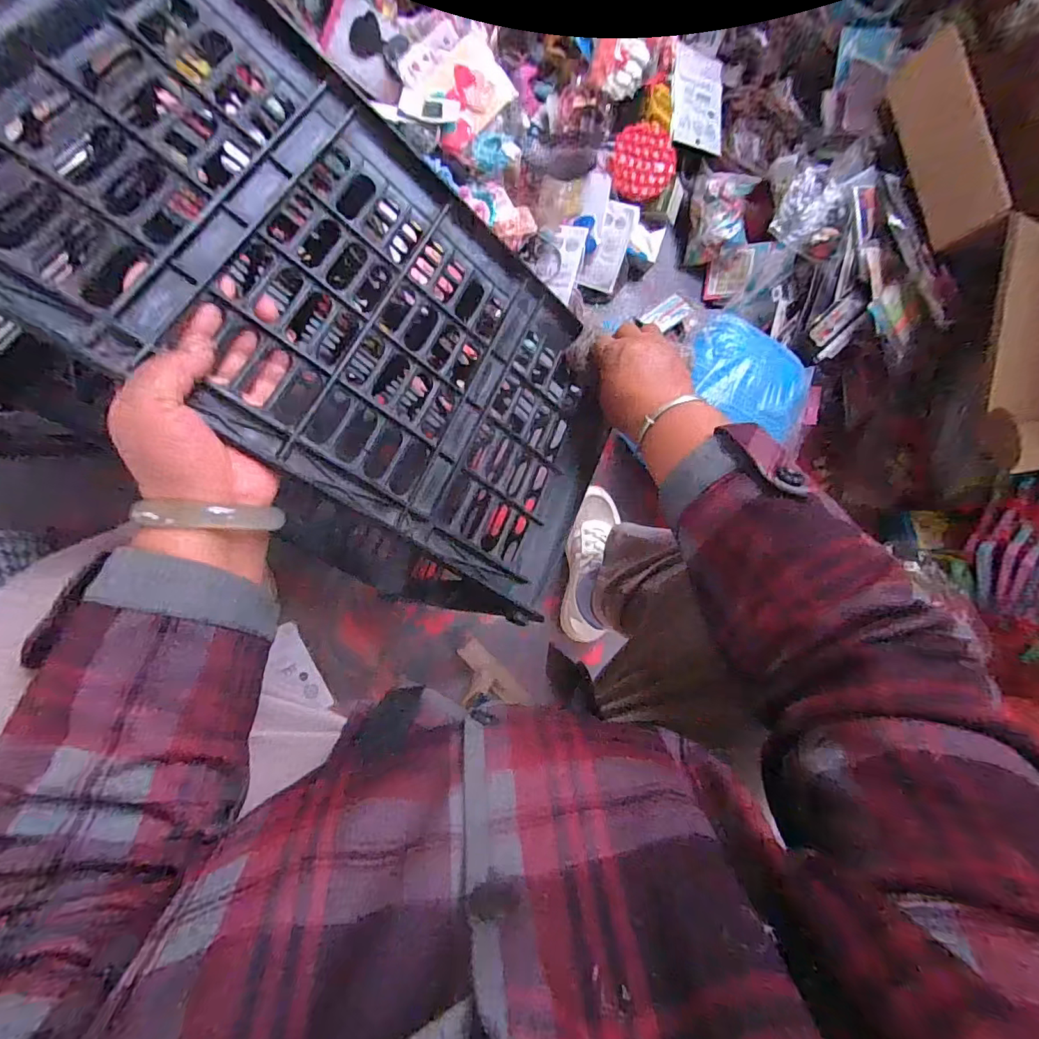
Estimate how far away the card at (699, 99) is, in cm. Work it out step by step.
Edges: (697, 49), (694, 149)
Actual size ~ 15.5 cm
Size in the image = sqrt((697 - 694)**2 + (149 - 49)**2) = 100 px
Focal length ~ 480 px
Depth = focal length * actual size / size in the image = 480 * 15.5 / 100 = 74.4 cm
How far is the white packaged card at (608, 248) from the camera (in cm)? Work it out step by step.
Edges: (623, 202), (592, 293)
Actual size ~ 14.9 cm
Size in the image = sqrt((623 - 592)**2 + (293 - 202)**2) = 96 px
Depth = focal length * actual size / size in the image = 480 * 14.9 / 96 = 74.5 cm
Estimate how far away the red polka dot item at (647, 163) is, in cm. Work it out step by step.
Edges: (642, 121), (642, 205)
Actual size ~ 12.6 cm
Size in the image = 205 - 121 = 84 px
Depth = focal length * actual size / size in the image = 480 * 12.6 / 84 = 72.0 cm
